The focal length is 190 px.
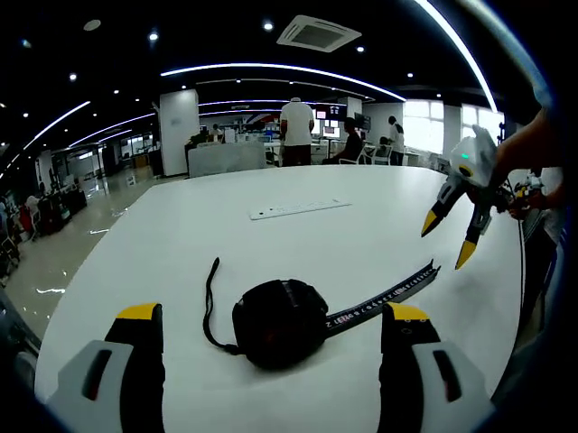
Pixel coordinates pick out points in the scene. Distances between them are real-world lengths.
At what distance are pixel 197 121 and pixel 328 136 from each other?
13.070ft

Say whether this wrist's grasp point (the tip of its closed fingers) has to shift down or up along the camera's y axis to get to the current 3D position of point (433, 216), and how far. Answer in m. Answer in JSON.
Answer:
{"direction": "up", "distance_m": 0.066}

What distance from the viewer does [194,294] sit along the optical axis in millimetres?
237

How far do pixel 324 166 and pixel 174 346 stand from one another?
114.0 cm

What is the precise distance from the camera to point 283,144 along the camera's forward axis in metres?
2.883

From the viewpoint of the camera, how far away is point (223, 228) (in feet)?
1.359

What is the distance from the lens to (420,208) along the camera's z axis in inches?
20.24

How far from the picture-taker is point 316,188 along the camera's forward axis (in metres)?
0.680

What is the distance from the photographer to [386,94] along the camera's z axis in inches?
183.39

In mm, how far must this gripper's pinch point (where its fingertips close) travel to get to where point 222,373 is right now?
115

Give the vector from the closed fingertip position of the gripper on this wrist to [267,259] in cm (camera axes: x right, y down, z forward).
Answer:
(-2.8, 0.6, 20.0)

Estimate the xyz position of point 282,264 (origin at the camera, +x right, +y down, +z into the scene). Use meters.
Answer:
(0.000, 0.070, 0.302)

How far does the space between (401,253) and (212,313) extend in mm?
337

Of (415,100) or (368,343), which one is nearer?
(368,343)

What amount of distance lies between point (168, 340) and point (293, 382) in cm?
14.8

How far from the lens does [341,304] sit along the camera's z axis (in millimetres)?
222

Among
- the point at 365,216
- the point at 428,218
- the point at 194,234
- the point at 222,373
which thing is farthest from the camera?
the point at 365,216

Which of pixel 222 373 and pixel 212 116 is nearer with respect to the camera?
pixel 222 373

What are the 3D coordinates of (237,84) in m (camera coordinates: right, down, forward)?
(-1.453, -4.511, 4.962)

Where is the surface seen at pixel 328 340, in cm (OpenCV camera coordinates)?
(5.1, 13.2, 17.6)

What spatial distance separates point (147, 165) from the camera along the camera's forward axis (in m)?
4.663

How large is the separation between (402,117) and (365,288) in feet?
22.909

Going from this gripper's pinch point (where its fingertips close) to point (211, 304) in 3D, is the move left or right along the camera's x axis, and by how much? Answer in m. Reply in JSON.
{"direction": "left", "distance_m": 0.095}

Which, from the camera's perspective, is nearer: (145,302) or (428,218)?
(145,302)

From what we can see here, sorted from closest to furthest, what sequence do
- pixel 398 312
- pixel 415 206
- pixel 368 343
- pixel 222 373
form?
pixel 398 312 < pixel 222 373 < pixel 368 343 < pixel 415 206

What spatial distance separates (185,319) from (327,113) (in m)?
4.566

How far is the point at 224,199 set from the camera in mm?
590
